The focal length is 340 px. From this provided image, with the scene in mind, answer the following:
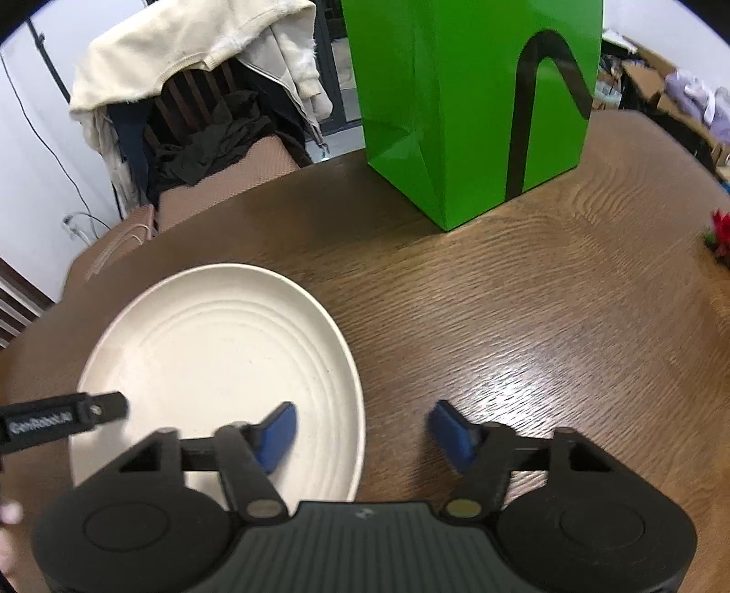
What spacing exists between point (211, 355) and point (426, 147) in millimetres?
180

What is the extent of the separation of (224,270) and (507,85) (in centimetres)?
20.4

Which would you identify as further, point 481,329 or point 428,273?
point 428,273

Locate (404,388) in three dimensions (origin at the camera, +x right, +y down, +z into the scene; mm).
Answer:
(20, 31, 176)

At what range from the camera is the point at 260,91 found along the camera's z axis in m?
0.721

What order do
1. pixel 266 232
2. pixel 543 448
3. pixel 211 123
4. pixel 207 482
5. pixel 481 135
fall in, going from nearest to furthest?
pixel 543 448
pixel 207 482
pixel 481 135
pixel 266 232
pixel 211 123

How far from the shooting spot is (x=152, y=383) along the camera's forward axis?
0.185 metres

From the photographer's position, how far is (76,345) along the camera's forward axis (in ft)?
0.733

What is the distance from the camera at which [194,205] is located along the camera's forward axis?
68.7 centimetres

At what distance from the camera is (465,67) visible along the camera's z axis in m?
0.128

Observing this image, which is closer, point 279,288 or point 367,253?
point 279,288

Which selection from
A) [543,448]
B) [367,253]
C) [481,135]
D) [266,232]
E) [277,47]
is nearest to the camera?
[543,448]

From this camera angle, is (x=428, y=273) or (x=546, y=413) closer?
(x=546, y=413)

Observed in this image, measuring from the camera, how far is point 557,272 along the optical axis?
19.6 cm

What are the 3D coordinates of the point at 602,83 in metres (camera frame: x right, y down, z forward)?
(1.326, -1.383, 1.163)

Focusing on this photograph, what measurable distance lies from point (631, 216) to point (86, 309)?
49.9 cm

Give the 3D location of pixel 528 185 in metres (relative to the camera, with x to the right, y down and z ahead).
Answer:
(0.127, -0.112, 0.226)

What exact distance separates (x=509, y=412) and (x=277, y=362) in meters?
0.127

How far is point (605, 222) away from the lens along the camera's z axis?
210mm

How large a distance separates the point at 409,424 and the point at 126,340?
19.1 centimetres

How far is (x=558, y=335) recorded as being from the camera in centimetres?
17.7

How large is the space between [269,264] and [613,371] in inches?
9.24

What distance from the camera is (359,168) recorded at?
0.265 metres
